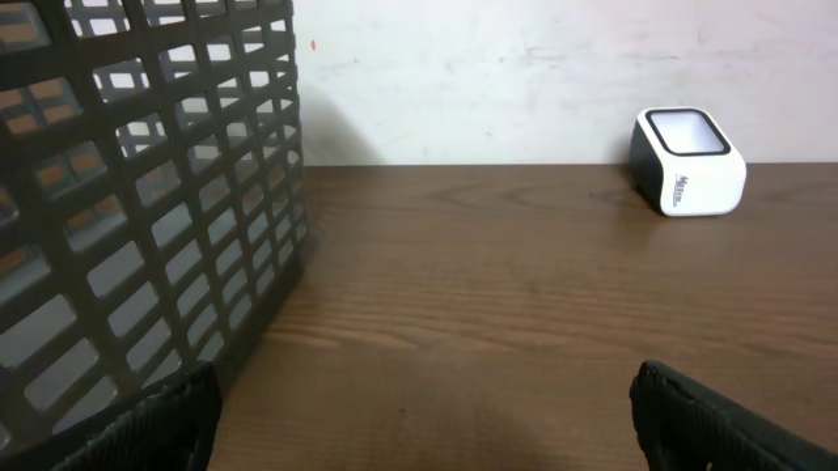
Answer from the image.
* **the basket at column 131, row 196 lateral offset from jaws:** 12.4 cm left
* **the basket at column 131, row 196 camera depth:** 18.1 cm
* **up-down alignment to the basket at column 131, row 196, tool frame:** 0.8 cm up
